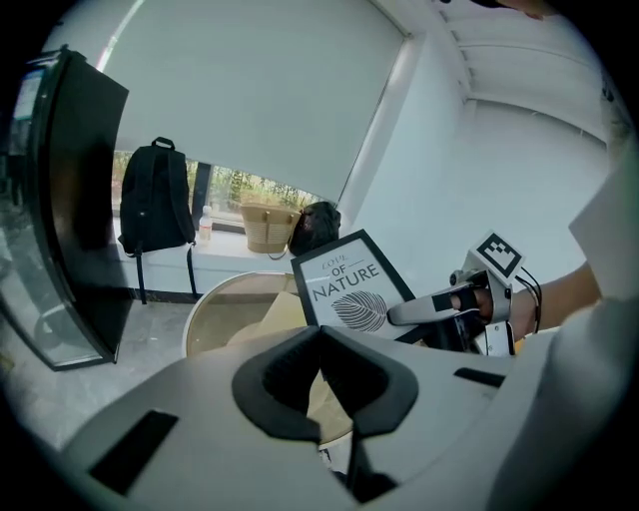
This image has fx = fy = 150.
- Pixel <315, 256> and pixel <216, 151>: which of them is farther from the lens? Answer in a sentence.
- Pixel <216, 151> is deeper.
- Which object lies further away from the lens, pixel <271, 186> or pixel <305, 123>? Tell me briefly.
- Pixel <271, 186>, I'd say.
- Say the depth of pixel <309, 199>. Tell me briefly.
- About 48.4 inches.
